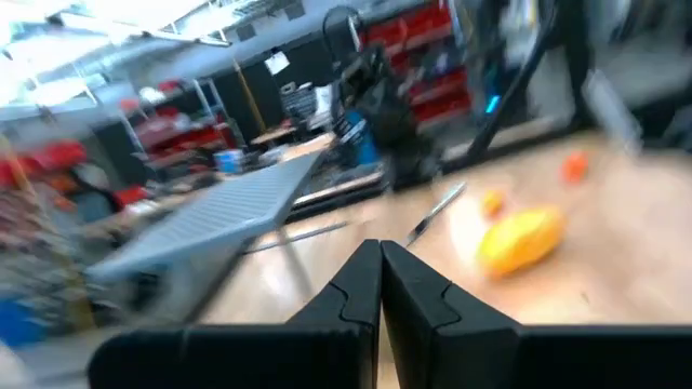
How far left or right should I steer the arm to line up with the yellow oblong fruit @ (524, 236)? -> right by 17 cm
Is the yellow oblong fruit @ (524, 236) beyond where the jaws end up after a 60 cm advance along their pointing direction? (Y/N) -> N
